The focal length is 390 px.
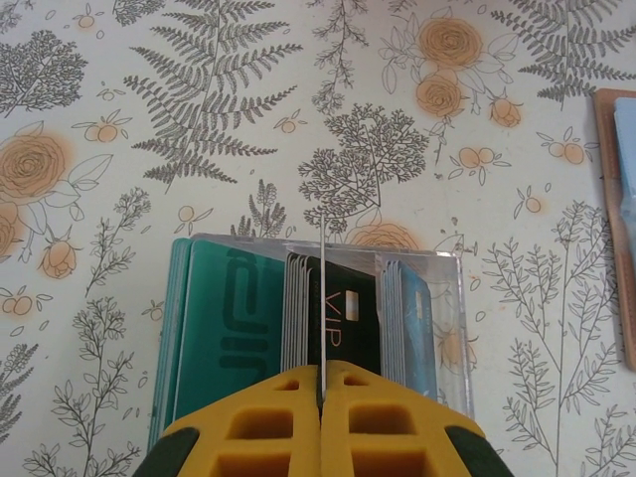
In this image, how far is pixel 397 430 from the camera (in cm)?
7.2

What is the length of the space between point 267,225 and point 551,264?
0.148 metres

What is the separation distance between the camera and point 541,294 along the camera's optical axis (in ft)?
0.642

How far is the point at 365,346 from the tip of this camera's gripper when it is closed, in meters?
0.053

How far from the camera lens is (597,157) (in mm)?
220

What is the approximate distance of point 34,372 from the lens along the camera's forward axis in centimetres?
17.7

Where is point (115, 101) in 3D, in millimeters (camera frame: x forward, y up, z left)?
(221, 78, 113)

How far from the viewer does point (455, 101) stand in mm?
228

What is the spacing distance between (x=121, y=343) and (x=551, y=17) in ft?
1.039

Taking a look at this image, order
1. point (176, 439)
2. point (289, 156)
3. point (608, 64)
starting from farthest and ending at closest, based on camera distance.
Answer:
point (608, 64)
point (289, 156)
point (176, 439)

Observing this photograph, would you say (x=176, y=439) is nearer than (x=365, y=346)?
Yes

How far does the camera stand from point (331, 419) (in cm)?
6.5

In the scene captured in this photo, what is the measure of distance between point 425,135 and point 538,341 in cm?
12.2

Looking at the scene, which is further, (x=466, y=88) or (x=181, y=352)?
(x=466, y=88)

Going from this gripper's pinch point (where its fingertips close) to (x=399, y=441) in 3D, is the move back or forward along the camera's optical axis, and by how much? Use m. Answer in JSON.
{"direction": "back", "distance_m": 0.035}

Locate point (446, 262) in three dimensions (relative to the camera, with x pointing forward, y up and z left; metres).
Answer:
(0.199, -0.012, -0.068)

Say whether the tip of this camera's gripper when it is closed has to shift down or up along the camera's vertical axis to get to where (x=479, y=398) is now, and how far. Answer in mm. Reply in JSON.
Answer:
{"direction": "down", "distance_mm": 40}

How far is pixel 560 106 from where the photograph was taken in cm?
22.9

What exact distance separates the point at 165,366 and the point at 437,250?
0.464 feet

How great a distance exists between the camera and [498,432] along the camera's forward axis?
0.579 feet

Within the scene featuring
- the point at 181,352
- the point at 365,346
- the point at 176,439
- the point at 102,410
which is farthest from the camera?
the point at 102,410

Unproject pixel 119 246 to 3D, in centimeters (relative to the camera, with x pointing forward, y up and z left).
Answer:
(19.6, -0.4, 9.8)

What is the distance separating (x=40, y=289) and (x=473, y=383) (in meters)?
0.213

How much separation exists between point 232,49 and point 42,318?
179mm

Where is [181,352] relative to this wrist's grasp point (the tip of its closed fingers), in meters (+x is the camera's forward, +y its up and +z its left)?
(0.021, 0.001, 0.041)

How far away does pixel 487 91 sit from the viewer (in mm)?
231
